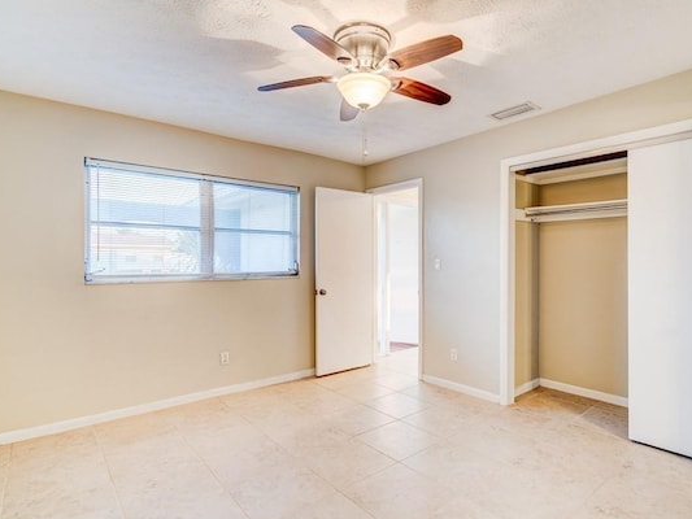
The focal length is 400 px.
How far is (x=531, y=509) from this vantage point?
202cm

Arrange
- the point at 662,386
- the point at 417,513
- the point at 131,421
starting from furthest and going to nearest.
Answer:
the point at 131,421
the point at 662,386
the point at 417,513

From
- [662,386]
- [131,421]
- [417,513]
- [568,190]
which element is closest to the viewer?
[417,513]

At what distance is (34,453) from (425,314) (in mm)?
3407

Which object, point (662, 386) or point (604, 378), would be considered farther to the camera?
point (604, 378)

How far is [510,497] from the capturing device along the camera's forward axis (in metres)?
2.13

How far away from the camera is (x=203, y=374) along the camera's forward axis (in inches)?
151

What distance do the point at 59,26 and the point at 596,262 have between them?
433cm

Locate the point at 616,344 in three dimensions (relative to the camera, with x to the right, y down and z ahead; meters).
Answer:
(2.48, 0.78, 3.53)

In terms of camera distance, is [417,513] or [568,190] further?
[568,190]

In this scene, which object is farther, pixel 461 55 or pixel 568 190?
pixel 568 190

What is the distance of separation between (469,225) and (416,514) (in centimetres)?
260

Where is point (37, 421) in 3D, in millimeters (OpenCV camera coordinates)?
(-2283, 1201, 3049)

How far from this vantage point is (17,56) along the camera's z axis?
2.49 metres

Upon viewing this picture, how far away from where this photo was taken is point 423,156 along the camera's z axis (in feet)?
14.2

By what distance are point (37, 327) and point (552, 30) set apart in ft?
12.9

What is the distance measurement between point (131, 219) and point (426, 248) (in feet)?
9.24

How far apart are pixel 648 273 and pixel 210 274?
11.8ft

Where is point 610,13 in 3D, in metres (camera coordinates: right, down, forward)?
(1.31, -1.22, 1.94)

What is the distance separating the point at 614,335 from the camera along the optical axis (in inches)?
139

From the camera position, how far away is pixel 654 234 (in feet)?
8.63

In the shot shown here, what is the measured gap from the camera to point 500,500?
6.92ft

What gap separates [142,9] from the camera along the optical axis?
2.01m
